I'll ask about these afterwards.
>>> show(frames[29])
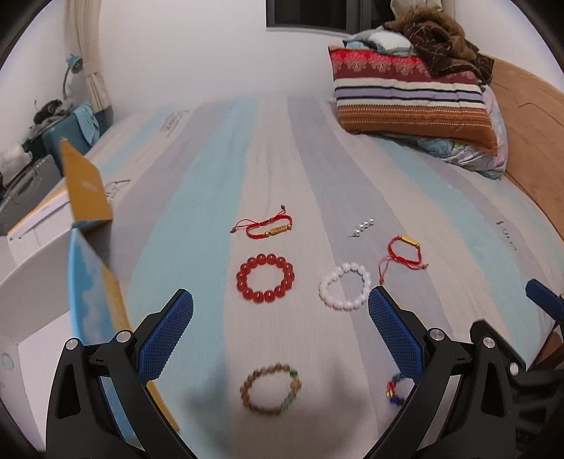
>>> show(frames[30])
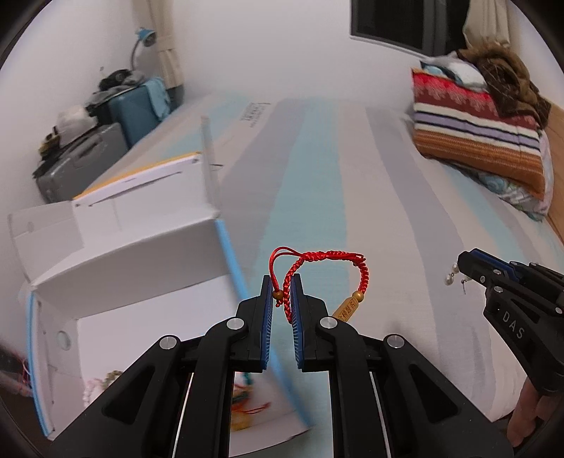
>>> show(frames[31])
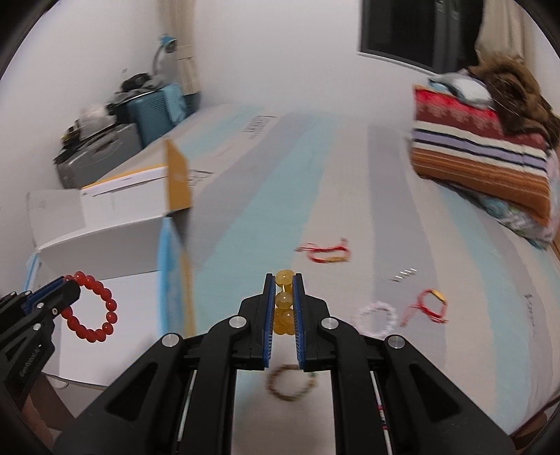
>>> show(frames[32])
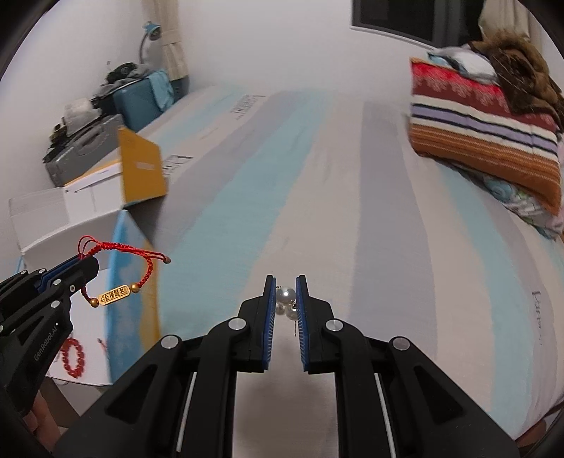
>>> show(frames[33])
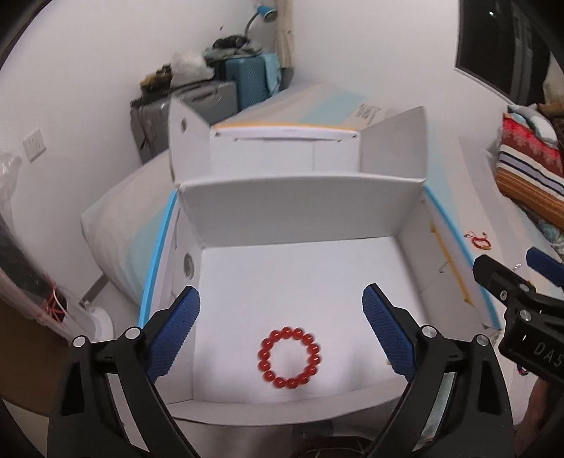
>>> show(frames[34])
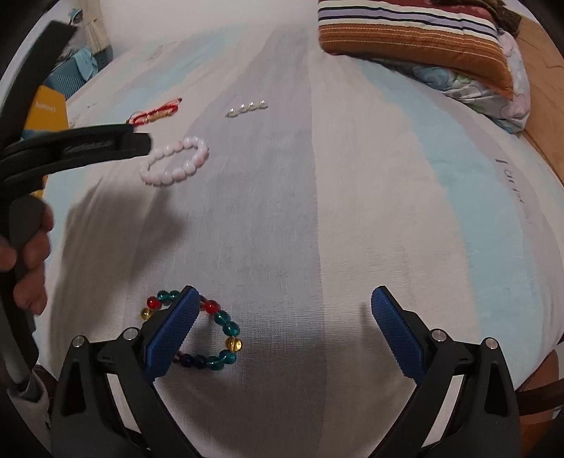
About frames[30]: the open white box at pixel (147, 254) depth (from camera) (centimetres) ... 23
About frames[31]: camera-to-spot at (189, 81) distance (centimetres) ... 97
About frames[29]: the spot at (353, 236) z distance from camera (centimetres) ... 33
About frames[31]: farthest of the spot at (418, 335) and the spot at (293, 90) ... spot at (293, 90)
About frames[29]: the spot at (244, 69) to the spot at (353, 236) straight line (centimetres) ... 104
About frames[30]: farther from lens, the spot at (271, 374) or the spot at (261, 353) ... spot at (271, 374)
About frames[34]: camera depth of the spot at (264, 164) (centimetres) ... 19
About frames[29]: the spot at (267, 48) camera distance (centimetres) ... 80
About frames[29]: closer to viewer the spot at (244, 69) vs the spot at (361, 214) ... spot at (361, 214)
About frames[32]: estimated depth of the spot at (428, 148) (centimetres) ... 60
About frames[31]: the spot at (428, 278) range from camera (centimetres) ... 35
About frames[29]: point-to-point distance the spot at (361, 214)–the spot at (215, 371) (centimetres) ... 33
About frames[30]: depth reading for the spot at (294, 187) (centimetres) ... 50
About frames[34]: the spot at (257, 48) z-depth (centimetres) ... 51
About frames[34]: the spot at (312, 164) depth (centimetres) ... 20
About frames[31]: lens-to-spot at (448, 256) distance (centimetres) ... 40
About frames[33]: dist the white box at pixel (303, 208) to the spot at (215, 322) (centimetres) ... 18
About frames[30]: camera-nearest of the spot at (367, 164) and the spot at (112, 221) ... spot at (112, 221)
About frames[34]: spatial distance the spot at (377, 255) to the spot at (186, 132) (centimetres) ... 24
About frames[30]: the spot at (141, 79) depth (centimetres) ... 74
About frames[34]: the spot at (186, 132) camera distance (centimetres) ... 22
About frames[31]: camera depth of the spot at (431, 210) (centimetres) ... 53
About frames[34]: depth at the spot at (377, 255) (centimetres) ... 15
